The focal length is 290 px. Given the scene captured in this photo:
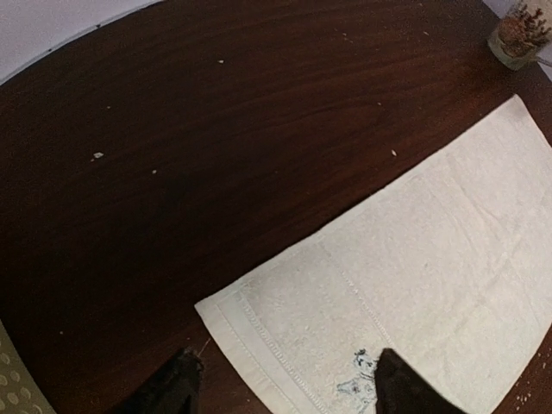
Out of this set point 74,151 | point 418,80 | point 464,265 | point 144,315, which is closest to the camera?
point 144,315

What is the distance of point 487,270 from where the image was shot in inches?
8.86

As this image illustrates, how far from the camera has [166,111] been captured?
0.719ft

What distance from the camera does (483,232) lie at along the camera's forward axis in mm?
235

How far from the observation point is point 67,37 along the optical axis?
23.4cm

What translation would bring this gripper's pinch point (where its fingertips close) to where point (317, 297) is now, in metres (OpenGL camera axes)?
(0.023, -0.004, -0.104)

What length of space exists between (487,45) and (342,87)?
33.8cm

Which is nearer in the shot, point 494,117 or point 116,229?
point 116,229

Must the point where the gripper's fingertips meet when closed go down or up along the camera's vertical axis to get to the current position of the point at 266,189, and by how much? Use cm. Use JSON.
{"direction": "up", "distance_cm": 7.2}

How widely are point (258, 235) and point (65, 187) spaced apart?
0.164m

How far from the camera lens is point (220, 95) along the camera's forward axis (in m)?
0.231

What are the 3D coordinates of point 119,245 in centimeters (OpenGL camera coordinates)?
(-11.8, -2.1, -18.6)

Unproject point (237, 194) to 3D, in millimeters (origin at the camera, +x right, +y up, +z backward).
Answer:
(-33, 16, -210)

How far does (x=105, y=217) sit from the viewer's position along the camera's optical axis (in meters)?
0.189

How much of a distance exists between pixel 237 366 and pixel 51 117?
0.885ft

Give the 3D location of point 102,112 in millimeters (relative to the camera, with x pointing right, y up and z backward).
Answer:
(-159, 91, -211)

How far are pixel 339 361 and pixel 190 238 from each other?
138 millimetres

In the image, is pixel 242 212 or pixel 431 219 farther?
pixel 431 219

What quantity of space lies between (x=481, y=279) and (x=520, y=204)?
117 millimetres

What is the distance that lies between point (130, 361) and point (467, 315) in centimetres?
27.2

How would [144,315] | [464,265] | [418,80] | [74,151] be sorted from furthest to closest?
[418,80]
[464,265]
[74,151]
[144,315]

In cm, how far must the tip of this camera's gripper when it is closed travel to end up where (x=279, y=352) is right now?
9.9

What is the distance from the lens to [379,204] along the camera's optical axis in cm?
22.4

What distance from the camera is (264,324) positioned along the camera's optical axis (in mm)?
187

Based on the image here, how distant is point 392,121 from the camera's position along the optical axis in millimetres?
251

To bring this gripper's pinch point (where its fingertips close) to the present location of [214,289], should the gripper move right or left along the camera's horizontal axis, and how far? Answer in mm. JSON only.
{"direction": "left", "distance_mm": 48}
